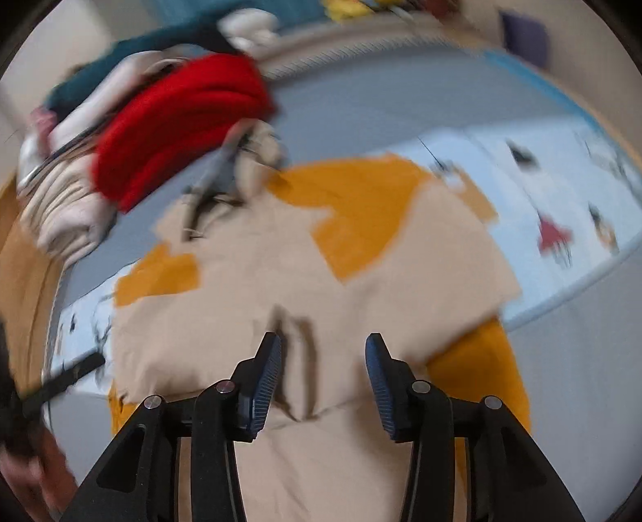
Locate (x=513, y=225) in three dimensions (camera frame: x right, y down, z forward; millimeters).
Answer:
(246, -49, 251)

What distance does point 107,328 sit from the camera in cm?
40.8

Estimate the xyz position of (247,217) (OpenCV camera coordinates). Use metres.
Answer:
(-0.111, -0.067, 0.368)

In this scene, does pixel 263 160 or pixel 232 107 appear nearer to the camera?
pixel 263 160

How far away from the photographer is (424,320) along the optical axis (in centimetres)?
21.2

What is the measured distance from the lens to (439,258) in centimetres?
23.0

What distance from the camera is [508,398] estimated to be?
16.3 centimetres

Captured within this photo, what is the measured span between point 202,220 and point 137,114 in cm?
35.7

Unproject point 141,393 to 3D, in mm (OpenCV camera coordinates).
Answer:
(-277, 199, 274)

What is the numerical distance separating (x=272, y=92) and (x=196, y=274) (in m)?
0.691

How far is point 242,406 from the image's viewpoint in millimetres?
70

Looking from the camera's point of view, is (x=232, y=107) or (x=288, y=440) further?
(x=232, y=107)

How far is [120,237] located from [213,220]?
448 mm

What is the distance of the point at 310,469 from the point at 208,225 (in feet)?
1.285

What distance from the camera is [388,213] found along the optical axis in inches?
12.11

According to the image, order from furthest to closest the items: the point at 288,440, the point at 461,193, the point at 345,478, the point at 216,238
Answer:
the point at 216,238, the point at 461,193, the point at 288,440, the point at 345,478

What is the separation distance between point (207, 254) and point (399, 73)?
27.10 inches

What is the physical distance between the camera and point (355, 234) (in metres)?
0.306

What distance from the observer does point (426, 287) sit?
0.225m

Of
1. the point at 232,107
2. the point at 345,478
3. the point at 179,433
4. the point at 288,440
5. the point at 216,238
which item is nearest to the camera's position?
the point at 179,433

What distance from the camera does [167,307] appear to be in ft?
1.126

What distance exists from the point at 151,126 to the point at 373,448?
0.727m
